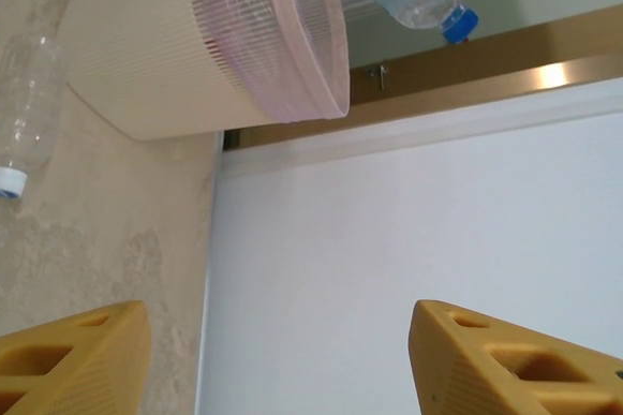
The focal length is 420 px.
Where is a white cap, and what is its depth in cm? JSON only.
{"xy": [6, 181], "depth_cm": 37.0}
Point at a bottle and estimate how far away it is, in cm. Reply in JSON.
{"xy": [20, 121], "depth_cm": 39.1}
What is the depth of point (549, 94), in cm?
72.5
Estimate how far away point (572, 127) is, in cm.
69.2
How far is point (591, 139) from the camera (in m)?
0.67
